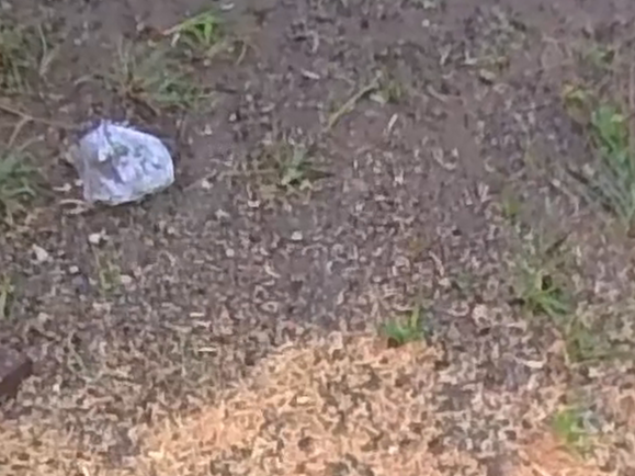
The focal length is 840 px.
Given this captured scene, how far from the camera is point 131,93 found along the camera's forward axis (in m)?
1.30

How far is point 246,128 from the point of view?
130.9cm

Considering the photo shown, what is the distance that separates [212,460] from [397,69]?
30.30 inches

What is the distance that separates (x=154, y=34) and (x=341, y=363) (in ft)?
2.10

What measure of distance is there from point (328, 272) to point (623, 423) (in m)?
0.45

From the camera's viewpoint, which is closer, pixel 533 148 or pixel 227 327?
pixel 227 327

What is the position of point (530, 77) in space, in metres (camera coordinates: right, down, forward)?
(0.364, -0.274, 1.542)

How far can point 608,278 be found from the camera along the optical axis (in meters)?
1.30

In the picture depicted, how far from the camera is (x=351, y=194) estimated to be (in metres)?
1.28

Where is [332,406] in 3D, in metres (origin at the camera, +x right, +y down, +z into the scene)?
(0.019, 0.218, 1.072)

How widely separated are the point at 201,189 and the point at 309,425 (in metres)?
0.39

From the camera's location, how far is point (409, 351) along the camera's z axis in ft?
3.75

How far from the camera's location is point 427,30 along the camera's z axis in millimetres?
1560

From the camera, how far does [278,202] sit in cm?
123.6

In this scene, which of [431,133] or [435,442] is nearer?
[435,442]

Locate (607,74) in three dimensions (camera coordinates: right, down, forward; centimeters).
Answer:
(51.6, -29.0, 161.8)

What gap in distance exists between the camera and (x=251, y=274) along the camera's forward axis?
1159mm

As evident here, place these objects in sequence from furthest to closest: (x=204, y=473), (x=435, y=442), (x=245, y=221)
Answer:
(x=245, y=221), (x=435, y=442), (x=204, y=473)

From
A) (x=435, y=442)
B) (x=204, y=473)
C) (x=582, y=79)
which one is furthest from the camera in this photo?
(x=582, y=79)

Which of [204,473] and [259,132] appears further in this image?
[259,132]

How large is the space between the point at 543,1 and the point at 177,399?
1.15 m

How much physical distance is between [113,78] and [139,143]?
0.14 metres

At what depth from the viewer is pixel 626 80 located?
1.62m
